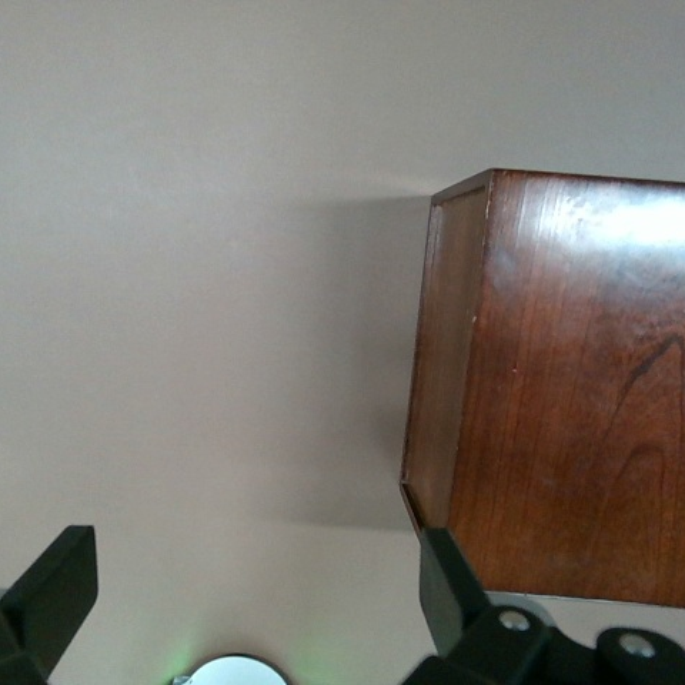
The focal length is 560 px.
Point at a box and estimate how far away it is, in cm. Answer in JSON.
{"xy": [602, 413], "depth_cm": 43.6}
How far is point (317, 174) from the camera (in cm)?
61.6
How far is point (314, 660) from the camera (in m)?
0.720
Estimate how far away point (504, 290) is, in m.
0.422
